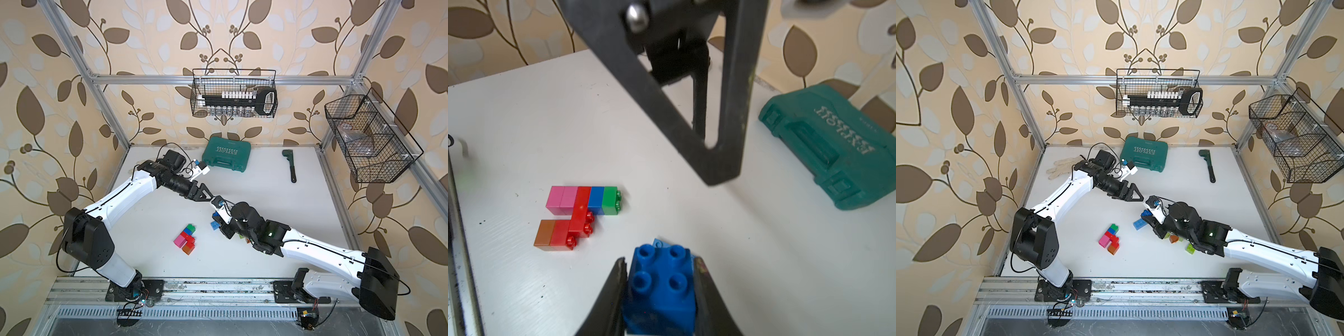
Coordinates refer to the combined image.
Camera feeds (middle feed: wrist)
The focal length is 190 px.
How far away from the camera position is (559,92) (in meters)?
0.420

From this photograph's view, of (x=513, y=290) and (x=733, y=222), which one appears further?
(x=733, y=222)

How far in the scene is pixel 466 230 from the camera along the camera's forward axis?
25.0 centimetres

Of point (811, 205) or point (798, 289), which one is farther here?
point (811, 205)

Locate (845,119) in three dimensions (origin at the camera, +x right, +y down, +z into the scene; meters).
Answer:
(0.352, -0.092, 0.414)

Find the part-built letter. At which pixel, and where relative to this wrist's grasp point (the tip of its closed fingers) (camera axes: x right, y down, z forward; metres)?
(578, 215), offset (-0.125, 0.013, 0.161)

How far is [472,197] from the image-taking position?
10.76 inches

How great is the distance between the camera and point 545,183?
0.302 metres

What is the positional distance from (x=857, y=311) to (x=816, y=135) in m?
0.267

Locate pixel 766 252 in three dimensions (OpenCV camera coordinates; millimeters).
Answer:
(143, 120, 302)

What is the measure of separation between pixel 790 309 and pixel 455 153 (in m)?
0.580

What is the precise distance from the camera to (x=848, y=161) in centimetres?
35.4

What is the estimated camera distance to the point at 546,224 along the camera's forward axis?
24.4cm

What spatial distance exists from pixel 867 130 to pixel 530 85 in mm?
733

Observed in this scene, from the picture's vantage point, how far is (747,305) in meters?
0.260

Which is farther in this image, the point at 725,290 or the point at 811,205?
the point at 811,205

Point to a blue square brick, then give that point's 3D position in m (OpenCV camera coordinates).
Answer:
(660, 285), at (-0.005, 0.047, 0.081)

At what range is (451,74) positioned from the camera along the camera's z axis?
422 millimetres

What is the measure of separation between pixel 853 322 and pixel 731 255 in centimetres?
16.8
